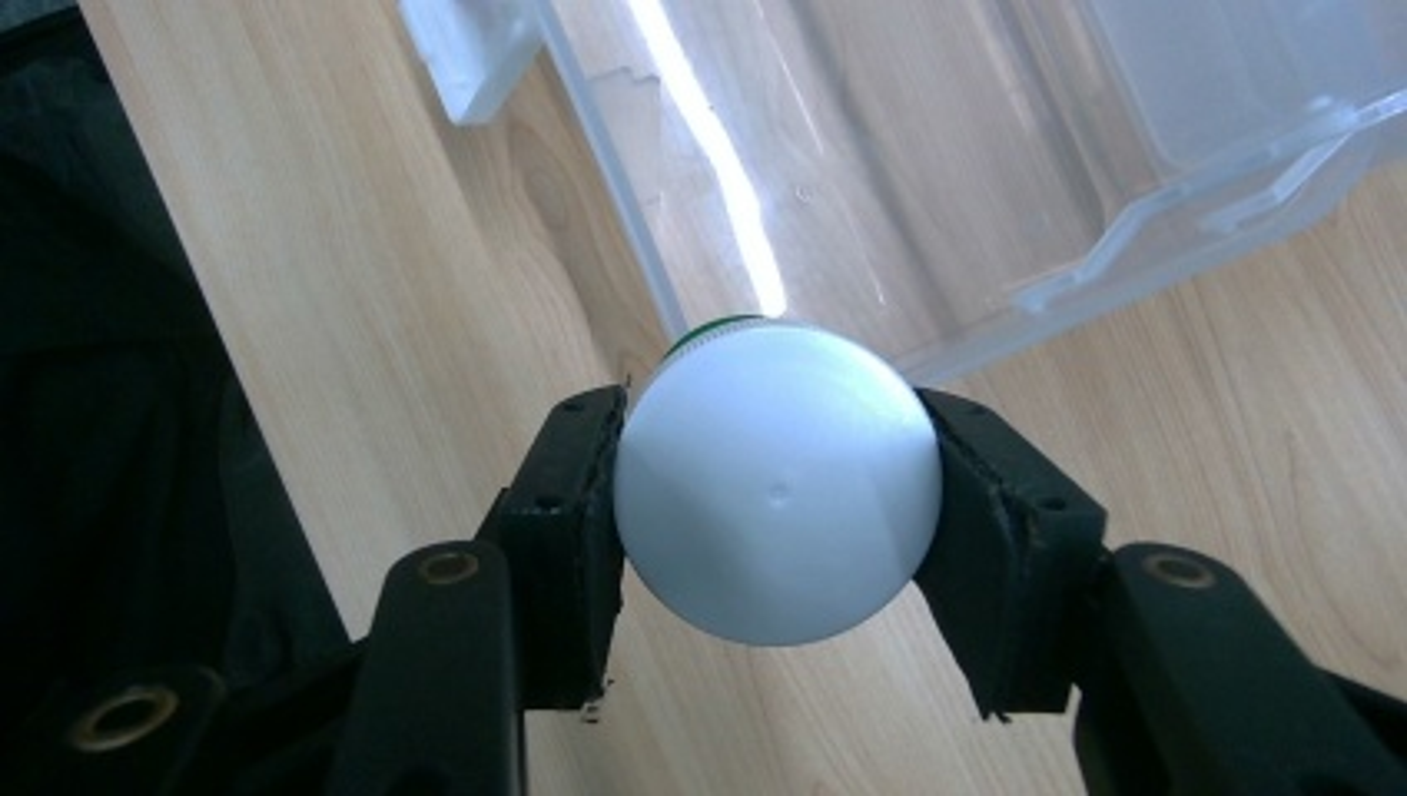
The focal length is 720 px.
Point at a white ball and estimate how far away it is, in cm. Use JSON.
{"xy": [774, 505], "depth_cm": 8.5}
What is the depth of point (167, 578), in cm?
32.6
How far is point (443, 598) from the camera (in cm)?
6.4
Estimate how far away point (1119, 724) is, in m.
0.065
